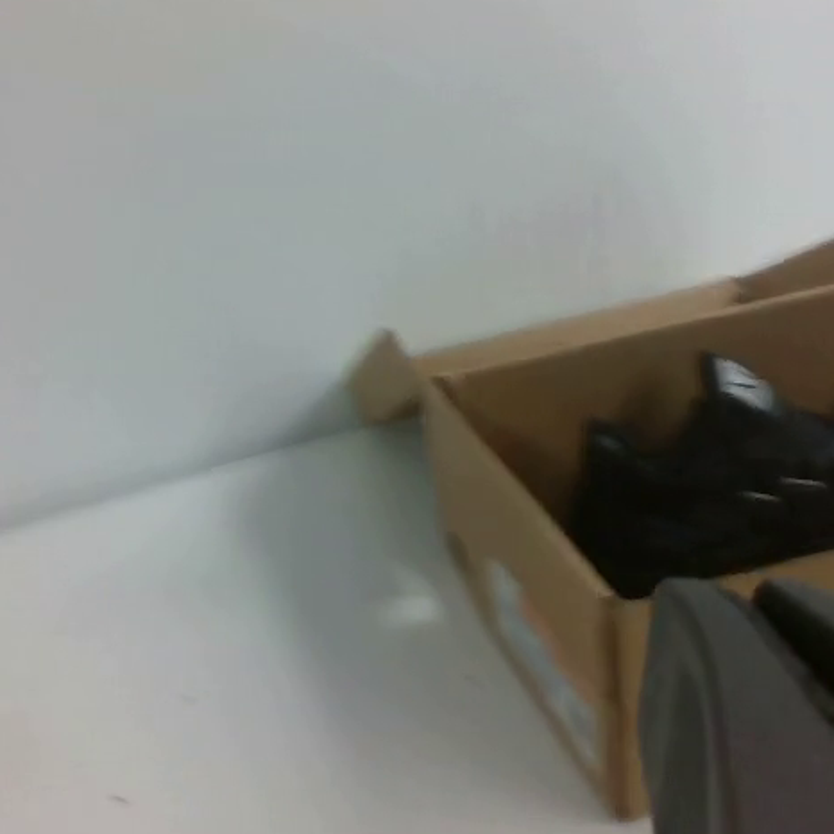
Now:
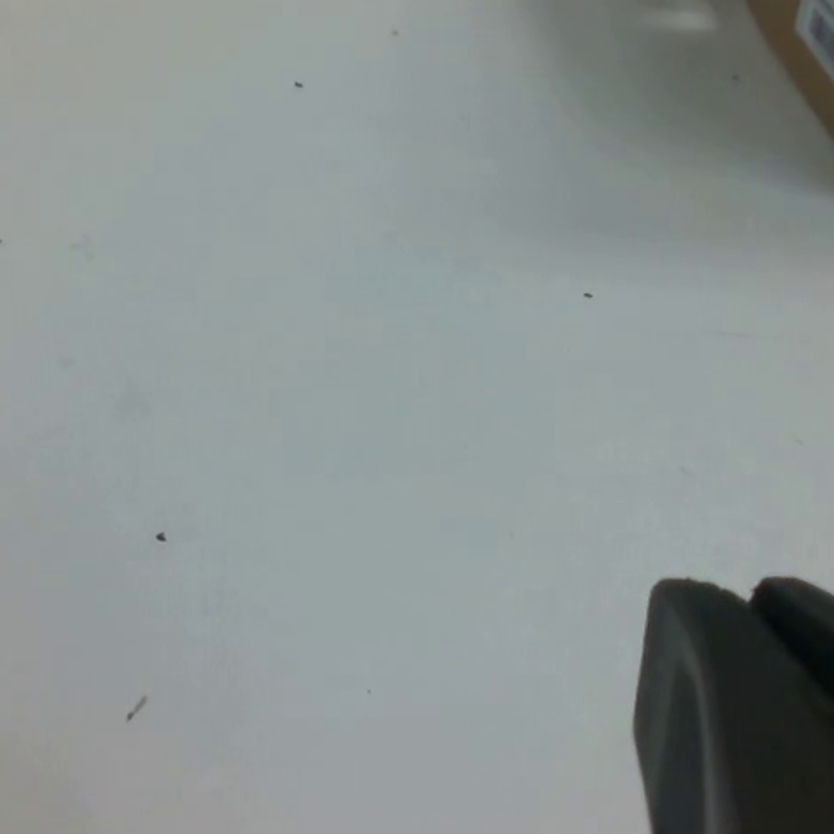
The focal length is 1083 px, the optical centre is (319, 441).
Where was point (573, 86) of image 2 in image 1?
[338, 730]
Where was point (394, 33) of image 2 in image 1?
[179, 697]
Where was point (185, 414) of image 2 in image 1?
out of view
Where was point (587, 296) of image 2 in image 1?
out of view
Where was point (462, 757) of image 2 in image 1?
out of view
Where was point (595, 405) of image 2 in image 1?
out of view
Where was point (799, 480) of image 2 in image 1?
out of view
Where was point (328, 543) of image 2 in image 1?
out of view
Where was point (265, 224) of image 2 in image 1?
out of view
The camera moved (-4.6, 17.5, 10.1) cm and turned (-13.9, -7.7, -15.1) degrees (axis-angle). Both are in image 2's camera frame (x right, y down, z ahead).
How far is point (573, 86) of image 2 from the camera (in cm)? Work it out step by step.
In image 1: (338, 730)
Lens distortion: small
Corrected for the turn = (338, 730) rotated by (13.9, 7.7, 15.1) degrees = (440, 478)
Parallax in y = 478 - 86 = 392 px
Pixels from centre = 478 - 441 = 37 px
Depth = (focal length * move down - pixels from centre * move ahead) / parallax = (1083 * 17.5 - 37 * 10.1) / 392 = (18952.5 - 373.7) / 392 = 18578.8 / 392 = 47.4 cm
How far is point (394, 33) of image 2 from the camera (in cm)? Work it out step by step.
In image 1: (179, 697)
Lens distortion: small
Corrected for the turn = (179, 697) rotated by (13.9, 7.7, 15.1) degrees = (300, 406)
Parallax in y = 406 - 33 = 373 px
Pixels from centre = 406 - 441 = -35 px
Depth = (focal length * move down - pixels from centre * move ahead) / parallax = (1083 * 17.5 - (-35) * 10.1) / 373 = (18952.5 - (-353.5)) / 373 = 19306 / 373 = 51.8 cm
